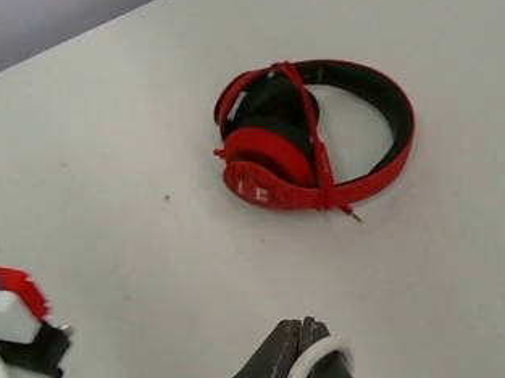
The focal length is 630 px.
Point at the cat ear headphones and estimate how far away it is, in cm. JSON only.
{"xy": [273, 154], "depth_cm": 52.7}
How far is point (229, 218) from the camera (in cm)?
59.3
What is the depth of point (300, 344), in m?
0.124
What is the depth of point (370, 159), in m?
0.609
